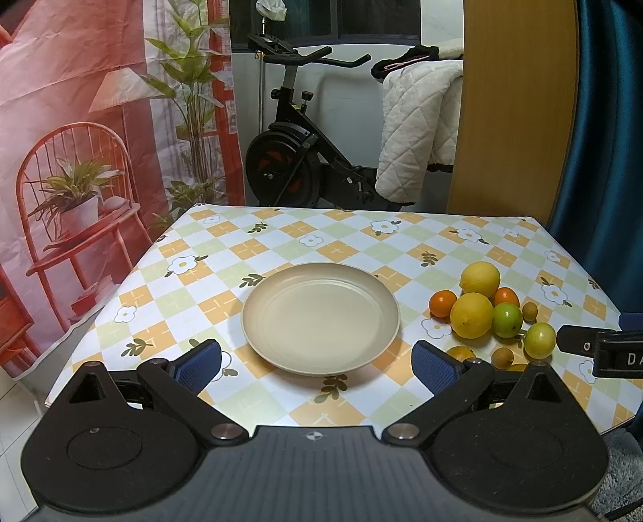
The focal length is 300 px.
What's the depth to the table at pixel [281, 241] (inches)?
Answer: 21.9 in.
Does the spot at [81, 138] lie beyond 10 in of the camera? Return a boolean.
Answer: True
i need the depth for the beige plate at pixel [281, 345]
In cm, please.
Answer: Somewhere near 35.1 cm.
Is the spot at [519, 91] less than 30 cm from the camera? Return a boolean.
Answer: False
